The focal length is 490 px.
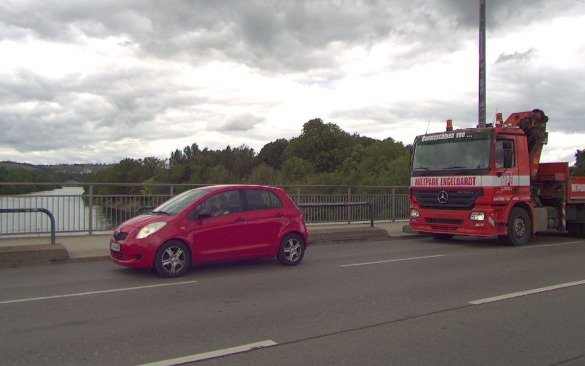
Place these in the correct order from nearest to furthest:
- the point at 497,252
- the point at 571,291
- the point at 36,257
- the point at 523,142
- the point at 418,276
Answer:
1. the point at 571,291
2. the point at 418,276
3. the point at 36,257
4. the point at 497,252
5. the point at 523,142

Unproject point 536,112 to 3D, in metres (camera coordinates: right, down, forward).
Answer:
(6.80, -1.90, 14.74)

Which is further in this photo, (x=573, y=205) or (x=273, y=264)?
(x=573, y=205)

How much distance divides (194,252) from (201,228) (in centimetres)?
41

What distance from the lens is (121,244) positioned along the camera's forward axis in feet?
25.3

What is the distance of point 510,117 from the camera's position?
15.2m

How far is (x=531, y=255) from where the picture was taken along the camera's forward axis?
10.1 m

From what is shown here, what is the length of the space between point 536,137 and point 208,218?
10150 millimetres

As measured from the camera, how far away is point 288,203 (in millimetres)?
9454

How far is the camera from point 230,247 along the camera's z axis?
8.54 m

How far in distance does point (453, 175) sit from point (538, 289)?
6.48 meters

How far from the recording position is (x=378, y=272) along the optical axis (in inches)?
317

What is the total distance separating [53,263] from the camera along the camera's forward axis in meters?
8.58

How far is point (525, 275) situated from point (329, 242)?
5084mm

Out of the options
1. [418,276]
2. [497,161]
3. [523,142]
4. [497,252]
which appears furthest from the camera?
[523,142]

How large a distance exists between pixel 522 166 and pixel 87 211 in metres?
11.4

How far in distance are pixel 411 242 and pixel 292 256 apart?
3.91 m

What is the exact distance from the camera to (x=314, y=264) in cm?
867

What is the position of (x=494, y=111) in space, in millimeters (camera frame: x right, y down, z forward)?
(5302, -1833, 13734)

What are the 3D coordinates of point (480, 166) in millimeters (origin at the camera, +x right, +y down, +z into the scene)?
(4584, -397, 12747)

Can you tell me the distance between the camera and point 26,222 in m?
11.1

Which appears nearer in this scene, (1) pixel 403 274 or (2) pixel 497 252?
(1) pixel 403 274

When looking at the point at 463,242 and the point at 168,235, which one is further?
the point at 463,242
